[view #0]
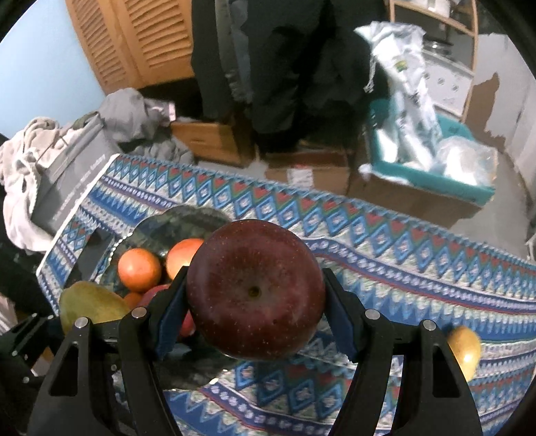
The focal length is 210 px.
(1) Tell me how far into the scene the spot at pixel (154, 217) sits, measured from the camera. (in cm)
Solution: 28.6 cm.
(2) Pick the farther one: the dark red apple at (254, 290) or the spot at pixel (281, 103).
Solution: The spot at pixel (281, 103).
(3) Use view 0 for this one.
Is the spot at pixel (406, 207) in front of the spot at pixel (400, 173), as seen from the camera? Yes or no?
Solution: No.
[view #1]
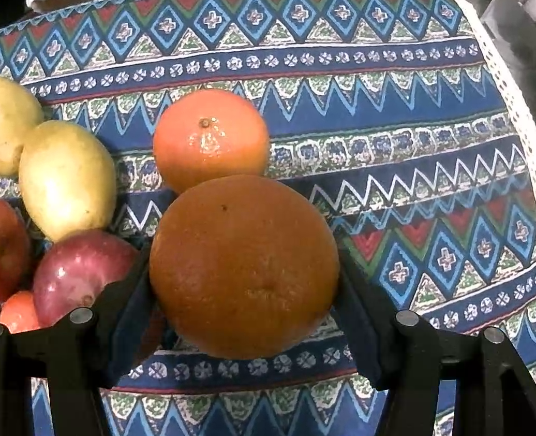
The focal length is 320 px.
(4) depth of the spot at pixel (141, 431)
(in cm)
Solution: 14.8 cm.
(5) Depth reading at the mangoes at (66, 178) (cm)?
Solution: 14.2 cm.
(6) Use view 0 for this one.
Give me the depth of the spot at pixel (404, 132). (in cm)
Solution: 37.9 cm.
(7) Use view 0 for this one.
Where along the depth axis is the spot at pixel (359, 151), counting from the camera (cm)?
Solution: 51.9 cm.
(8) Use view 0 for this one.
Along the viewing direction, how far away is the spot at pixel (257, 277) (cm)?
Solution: 8.6 cm.
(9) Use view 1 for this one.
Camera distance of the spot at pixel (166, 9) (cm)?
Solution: 20.9 cm.
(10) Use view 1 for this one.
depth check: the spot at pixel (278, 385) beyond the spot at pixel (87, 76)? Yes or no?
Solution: No.
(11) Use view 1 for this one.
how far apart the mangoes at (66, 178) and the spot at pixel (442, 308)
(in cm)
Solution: 23.8 cm.
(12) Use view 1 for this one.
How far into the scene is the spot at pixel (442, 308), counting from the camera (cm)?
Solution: 18.4 cm.
